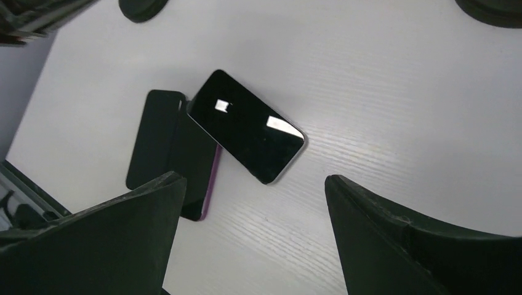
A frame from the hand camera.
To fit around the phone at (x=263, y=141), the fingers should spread 7 cm.
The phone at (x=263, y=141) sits 30 cm from the camera.
